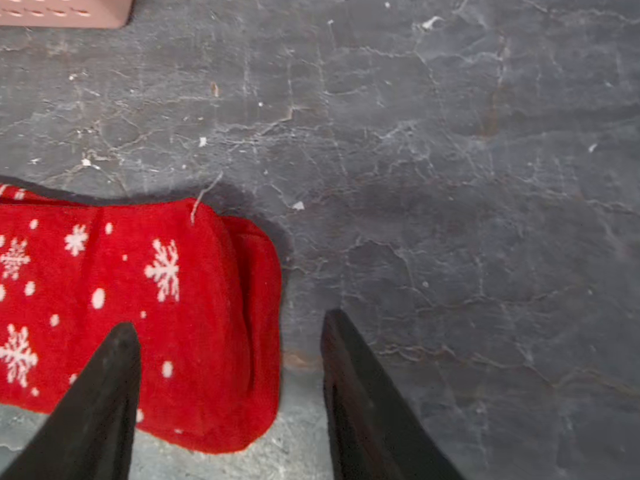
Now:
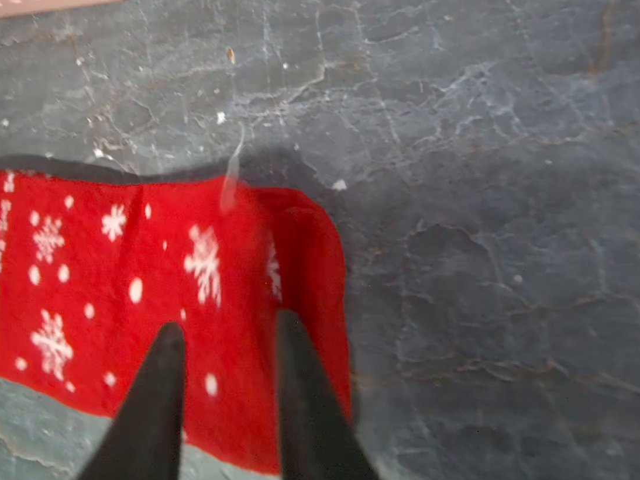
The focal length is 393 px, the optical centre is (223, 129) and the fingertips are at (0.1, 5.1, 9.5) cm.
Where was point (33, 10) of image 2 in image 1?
[29, 24]
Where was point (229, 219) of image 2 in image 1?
[190, 232]
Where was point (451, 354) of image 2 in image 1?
[375, 341]
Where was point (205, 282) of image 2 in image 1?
[164, 285]
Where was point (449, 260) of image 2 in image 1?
[378, 269]
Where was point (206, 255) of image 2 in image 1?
[166, 263]
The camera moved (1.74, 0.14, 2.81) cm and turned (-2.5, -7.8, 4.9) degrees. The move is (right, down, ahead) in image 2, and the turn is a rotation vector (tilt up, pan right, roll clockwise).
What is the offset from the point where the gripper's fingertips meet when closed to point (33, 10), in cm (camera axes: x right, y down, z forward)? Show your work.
Same point in image 1: (29, 24)
Lens distortion: small
Without the rotation = (29, 24) rotated by (2.5, 7.8, -4.9) degrees = (82, 26)
Parallax in x = 82 - 33 = 49 px
Pixels from centre = 82 - 223 = -141 px
Depth = (focal length · move right - pixels from centre · move ahead) / parallax = (393 · 1.74 - (-141) · 2.81) / 49 = (683.82 - (-396.21)) / 49 = 1080.03 / 49 = 22.0 cm
Right of the camera ≈ -10.6 cm
Down from the camera ≈ -6.2 cm
From the fingertips = (right, down, depth) - fingertips = (-10.6, -6.2, 22.0) - (0.1, 5.1, 9.5) = (-10.7, -11.3, 12.5) cm
Between the fingers? no
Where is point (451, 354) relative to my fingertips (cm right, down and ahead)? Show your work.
Same point in image 1: (375, 341)
Lens distortion: small
Without the rotation = (375, 341) rotated by (2.5, 7.8, -4.9) degrees = (454, 316)
Parallax in y = 316 - 354 = -38 px
Pixels from centre = 316 - 129 = 187 px
Depth = (focal length · move down - pixels from centre · move ahead) / parallax = (393 · 0.14 - 187 · 2.81) / (-38) = (55.02 - 525.47) / (-38) = -470.45 / (-38) = 12.4 cm
Right of the camera ≈ 7.2 cm
Down from the camera ≈ 6.6 cm
From the fingertips = (right, down, depth) - fingertips = (7.2, 6.6, 12.4) - (0.1, 5.1, 9.5) = (7.1, 1.5, 2.9) cm
Between the fingers? no
